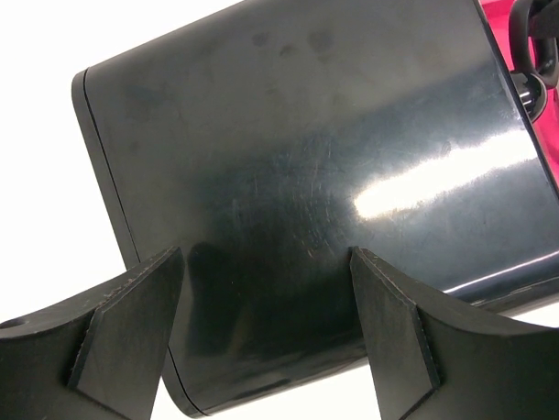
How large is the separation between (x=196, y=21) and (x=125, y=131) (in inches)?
2.52

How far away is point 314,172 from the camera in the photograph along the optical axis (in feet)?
0.511

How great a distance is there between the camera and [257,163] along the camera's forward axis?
159mm

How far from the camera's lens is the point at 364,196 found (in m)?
0.153

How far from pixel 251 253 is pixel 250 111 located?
0.063 m

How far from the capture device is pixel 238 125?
6.33 inches

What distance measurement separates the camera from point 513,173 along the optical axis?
0.147 meters

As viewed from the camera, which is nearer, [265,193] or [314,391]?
[265,193]

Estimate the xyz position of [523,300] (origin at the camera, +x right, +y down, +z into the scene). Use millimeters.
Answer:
(103, 38, 149)

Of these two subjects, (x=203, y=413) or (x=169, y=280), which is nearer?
(x=169, y=280)

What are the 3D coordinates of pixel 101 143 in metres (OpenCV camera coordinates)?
(-0.084, -0.031, 0.169)

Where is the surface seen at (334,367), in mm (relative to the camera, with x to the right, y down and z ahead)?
(24, 70, 159)

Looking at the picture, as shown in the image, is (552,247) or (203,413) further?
(203,413)

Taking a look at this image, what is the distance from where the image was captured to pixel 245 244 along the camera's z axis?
0.158m

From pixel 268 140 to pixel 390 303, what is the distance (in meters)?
0.090

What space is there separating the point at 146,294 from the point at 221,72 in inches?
4.11

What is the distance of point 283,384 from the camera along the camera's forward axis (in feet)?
0.531

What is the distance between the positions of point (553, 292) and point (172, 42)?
0.203 m

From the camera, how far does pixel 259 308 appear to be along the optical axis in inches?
6.16

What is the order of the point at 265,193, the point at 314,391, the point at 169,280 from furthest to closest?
the point at 314,391 > the point at 265,193 > the point at 169,280

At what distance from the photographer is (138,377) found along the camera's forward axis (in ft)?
0.340

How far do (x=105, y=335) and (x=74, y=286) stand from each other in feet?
1.090

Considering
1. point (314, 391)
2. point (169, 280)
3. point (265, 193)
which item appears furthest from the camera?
point (314, 391)
